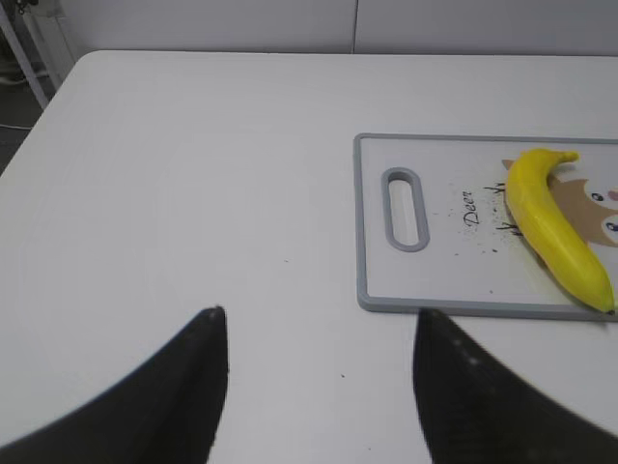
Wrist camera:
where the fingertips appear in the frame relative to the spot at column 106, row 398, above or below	above
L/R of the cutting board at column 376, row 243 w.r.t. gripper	right
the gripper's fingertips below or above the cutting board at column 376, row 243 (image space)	below
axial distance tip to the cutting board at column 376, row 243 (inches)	12
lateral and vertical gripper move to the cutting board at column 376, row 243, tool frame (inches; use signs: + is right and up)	[2, -4]
